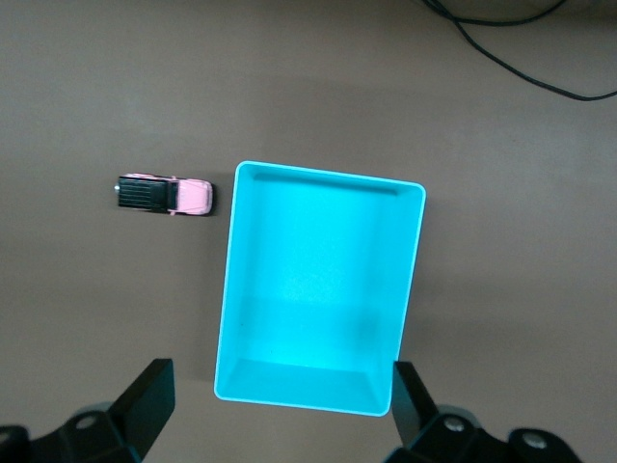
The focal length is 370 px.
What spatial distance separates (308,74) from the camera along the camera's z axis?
54.3 cm

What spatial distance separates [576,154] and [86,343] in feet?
2.671

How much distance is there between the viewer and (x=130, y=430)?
0.115m

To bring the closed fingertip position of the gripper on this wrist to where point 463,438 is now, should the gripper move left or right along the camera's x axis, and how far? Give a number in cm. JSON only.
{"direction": "right", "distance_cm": 5.1}

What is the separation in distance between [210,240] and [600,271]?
0.612 metres

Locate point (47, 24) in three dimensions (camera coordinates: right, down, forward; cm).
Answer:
(-37.7, -29.8, 53.0)

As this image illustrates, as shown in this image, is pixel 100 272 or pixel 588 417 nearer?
pixel 100 272

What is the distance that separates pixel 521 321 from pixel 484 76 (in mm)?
383

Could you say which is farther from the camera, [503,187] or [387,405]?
[503,187]

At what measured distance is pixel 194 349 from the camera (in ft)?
1.930

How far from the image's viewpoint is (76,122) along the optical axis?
0.546 meters

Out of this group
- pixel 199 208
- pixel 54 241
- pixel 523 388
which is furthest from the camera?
pixel 523 388

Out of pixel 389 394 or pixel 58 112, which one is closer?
pixel 389 394

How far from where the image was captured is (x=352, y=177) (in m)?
0.467

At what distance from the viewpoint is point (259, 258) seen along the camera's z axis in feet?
1.881

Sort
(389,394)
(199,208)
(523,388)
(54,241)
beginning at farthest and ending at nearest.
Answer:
(523,388) > (54,241) > (199,208) > (389,394)

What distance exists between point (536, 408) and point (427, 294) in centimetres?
27.0

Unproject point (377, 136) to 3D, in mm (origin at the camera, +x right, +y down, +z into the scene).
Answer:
(99, -144, 555)

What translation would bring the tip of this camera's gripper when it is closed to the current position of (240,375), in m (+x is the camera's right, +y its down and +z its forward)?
(-0.092, 0.149, 0.380)

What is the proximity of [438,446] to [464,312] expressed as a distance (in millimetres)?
539

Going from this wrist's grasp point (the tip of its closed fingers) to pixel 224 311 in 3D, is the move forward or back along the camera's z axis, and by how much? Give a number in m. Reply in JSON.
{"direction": "forward", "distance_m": 0.317}

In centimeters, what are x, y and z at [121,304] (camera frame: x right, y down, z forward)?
(-29.5, 11.1, 57.9)

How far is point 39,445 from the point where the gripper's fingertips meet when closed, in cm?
8.9

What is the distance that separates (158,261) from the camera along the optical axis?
22.52 inches

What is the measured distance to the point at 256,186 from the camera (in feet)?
1.842

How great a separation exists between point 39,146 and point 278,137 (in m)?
0.356

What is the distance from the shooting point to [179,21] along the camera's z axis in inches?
20.95
